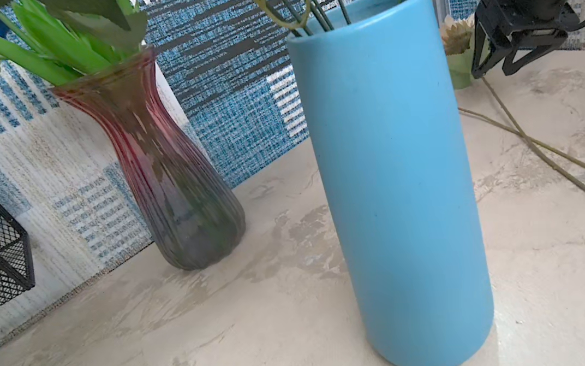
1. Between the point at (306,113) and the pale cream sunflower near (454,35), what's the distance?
561 mm
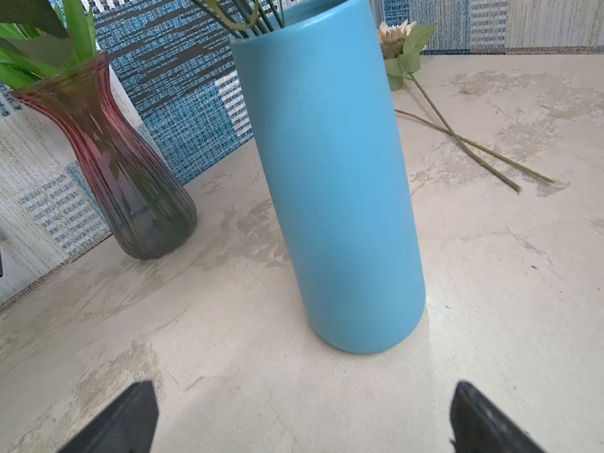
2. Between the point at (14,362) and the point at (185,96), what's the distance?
412 mm
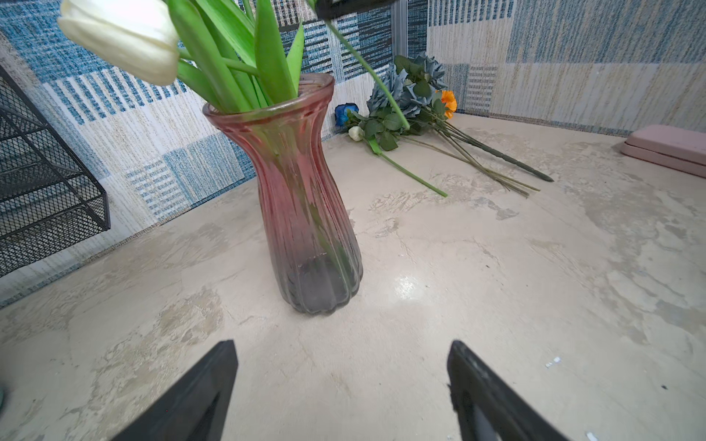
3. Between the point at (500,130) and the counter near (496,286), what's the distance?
409 mm
